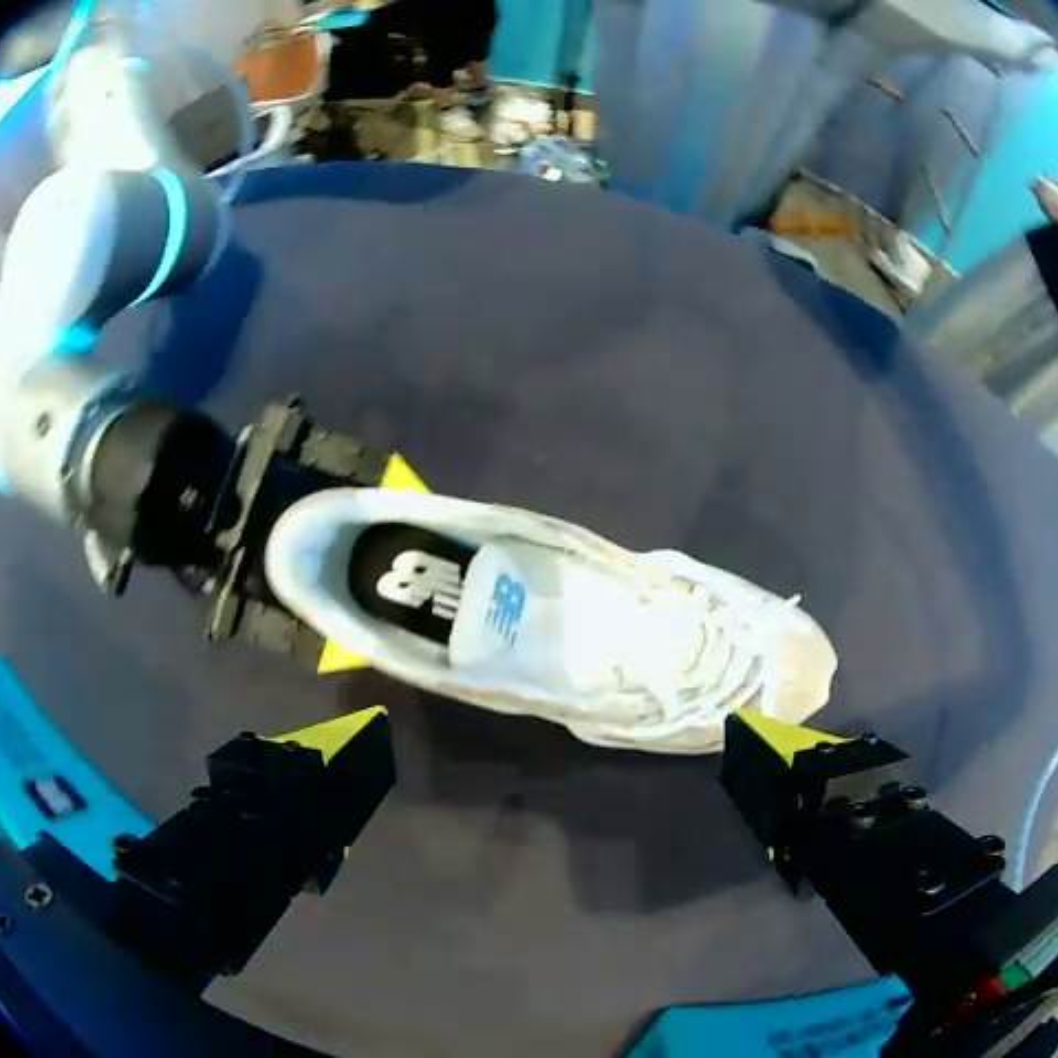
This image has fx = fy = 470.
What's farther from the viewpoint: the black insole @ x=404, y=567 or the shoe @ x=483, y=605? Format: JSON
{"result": "black insole"}
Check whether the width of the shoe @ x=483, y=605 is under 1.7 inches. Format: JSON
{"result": false}
